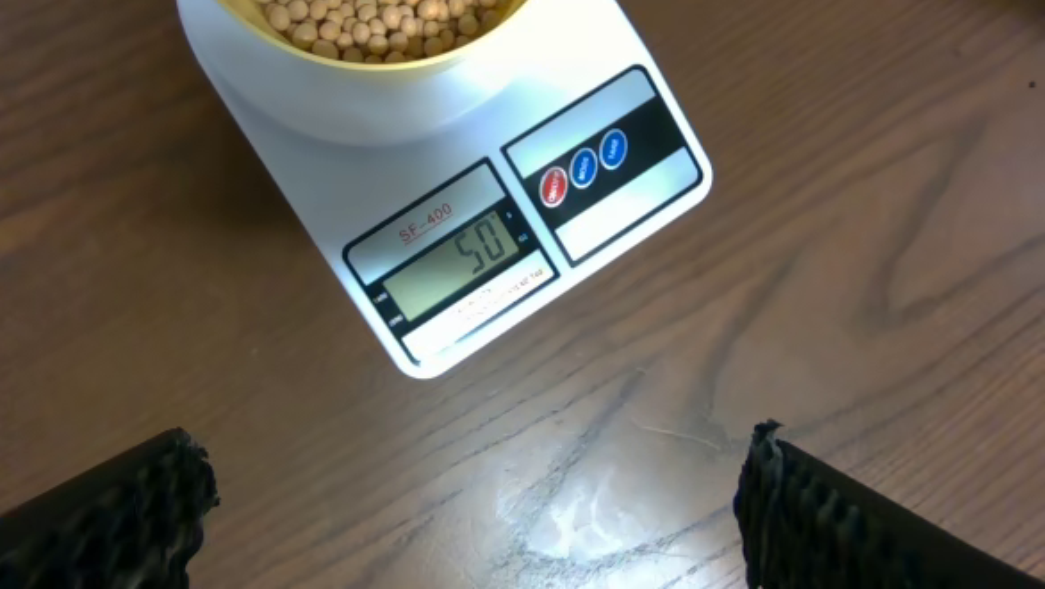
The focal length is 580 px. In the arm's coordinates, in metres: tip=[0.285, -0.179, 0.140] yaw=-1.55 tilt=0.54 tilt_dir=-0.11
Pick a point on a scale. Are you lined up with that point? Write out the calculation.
Scale: pixel (468, 220)
Going straight down, the gripper lands at: (448, 376)
Error right in the image ≈ 0.006 m
Error up in the image ≈ 0.062 m
Image right, in the arm's axes = (cos(yaw), sin(yaw)) = (cos(-1.55), sin(-1.55)) = (0.021, -1.000)
Image up, in the arm's axes = (-sin(yaw), cos(yaw)) = (1.000, 0.021)
Move = error right × image right + error up × image up = 0.006 × (0.021, -1.000) + 0.062 × (1.000, 0.021) = (0.062, -0.005) m
New position = tip + move = (0.285, -0.179) + (0.062, -0.005) = (0.347, -0.184) m
Distance to move = √(0.062² + (-0.005)²) = 0.062 m
Lined up (within 0.02 m)? 0.062 ≥ 0.02, so no
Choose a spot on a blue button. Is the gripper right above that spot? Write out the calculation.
Blue button: pixel (614, 143)
Going straight down, the gripper lands at: (448, 376)
Error right in the image ≈ 0.063 m
Error up in the image ≈ 0.094 m
Image right, in the arm's axes = (cos(yaw), sin(yaw)) = (cos(-1.55), sin(-1.55)) = (0.021, -1.000)
Image up, in the arm's axes = (-sin(yaw), cos(yaw)) = (1.000, 0.021)
Move = error right × image right + error up × image up = 0.063 × (0.021, -1.000) + 0.094 × (1.000, 0.021) = (0.095, -0.061) m
New position = tip + move = (0.285, -0.179) + (0.095, -0.061) = (0.380, -0.240) m
Distance to move = √(0.095² + (-0.061)²) = 0.113 m
Lined up (within 0.02 m)? 0.113 ≥ 0.02, so no
